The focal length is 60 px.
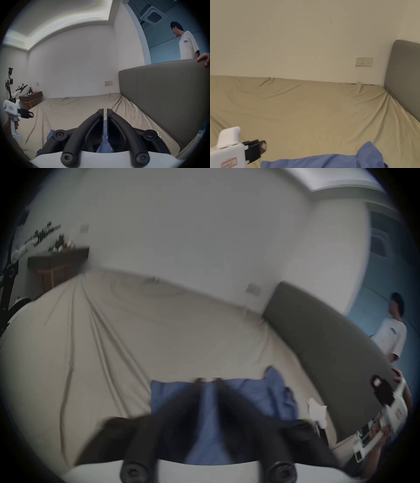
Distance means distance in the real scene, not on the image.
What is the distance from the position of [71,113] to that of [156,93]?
0.964m

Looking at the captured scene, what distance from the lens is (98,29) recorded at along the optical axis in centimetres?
123.1

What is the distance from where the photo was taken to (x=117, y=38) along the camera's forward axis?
48.14 inches

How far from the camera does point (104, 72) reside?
4.573ft

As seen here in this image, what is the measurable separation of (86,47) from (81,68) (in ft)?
1.767

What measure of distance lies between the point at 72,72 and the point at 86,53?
551 mm

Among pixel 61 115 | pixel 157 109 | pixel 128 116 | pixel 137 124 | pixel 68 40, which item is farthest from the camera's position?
pixel 68 40

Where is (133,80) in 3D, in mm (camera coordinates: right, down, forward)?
(363, -39, 744)

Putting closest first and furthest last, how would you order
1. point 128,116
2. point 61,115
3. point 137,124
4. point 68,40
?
point 137,124 < point 128,116 < point 61,115 < point 68,40

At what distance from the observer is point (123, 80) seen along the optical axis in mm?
1123

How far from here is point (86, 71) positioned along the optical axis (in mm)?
1351

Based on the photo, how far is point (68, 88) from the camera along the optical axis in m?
1.352

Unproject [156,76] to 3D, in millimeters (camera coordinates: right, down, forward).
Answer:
(393, -55, 366)

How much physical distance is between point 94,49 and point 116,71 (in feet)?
2.405

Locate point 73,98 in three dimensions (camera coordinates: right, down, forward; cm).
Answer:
(-73.1, 32.9, 131.7)

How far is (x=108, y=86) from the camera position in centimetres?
144.2

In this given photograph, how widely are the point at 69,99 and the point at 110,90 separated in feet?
3.219

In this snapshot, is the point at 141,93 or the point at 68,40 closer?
the point at 141,93

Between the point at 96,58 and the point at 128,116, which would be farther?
the point at 96,58

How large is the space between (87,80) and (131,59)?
3.305 ft

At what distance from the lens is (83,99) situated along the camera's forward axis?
47.93 inches

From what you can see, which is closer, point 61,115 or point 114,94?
point 61,115

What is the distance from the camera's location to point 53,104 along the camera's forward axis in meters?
0.934
